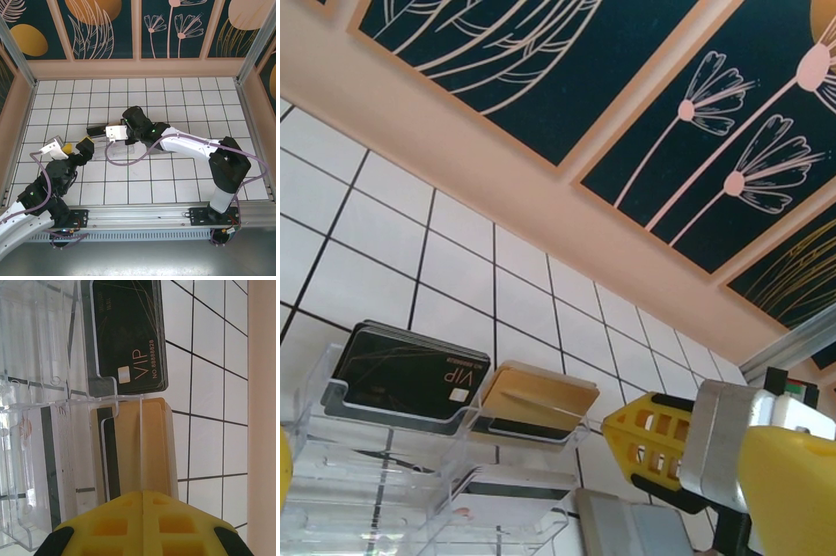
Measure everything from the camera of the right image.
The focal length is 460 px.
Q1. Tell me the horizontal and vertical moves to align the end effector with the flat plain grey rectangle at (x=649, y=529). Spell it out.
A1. Right: one hundred thirty-two millimetres / down: three hundred thirty-five millimetres

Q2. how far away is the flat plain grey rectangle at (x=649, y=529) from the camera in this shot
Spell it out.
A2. Four hundred thirty-seven millimetres

